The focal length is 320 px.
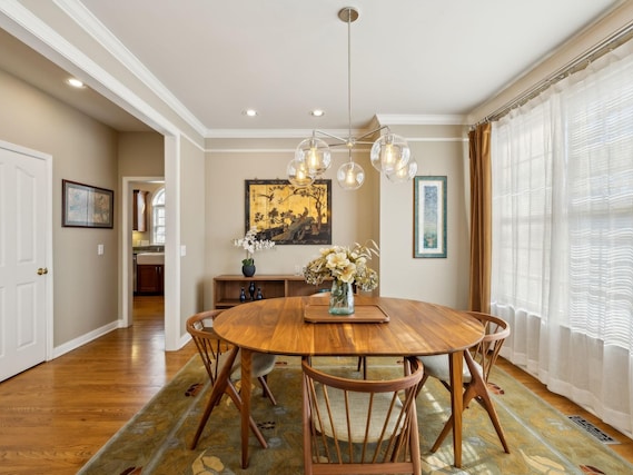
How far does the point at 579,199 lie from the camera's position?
2.29m

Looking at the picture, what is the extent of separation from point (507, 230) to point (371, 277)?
1.96 meters

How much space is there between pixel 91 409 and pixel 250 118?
3221 mm

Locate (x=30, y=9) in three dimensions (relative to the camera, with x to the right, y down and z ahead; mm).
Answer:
(-1541, -1231, 1721)

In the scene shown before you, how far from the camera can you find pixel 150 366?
307 centimetres

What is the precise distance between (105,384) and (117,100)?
92.5 inches

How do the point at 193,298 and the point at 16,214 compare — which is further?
the point at 193,298

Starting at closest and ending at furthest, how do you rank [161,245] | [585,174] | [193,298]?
[585,174] < [193,298] < [161,245]

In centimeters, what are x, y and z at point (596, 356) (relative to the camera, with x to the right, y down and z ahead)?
(194, 82, 216)

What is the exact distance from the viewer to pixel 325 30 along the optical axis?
7.18ft

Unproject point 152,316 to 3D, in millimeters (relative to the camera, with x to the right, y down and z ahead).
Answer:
(-2594, 1255, 5049)

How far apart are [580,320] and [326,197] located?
296 cm

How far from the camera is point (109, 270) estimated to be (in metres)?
4.20

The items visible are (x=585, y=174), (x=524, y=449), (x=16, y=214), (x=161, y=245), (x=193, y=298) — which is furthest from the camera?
(x=161, y=245)

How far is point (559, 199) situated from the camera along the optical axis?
2443 millimetres

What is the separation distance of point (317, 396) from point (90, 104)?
3.82 meters

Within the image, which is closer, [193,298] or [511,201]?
[511,201]

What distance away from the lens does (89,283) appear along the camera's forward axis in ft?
12.6

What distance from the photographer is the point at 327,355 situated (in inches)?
55.7

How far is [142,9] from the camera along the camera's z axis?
199 centimetres

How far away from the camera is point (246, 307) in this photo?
2339 millimetres

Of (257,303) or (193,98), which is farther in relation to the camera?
(193,98)

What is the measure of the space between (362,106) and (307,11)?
158cm
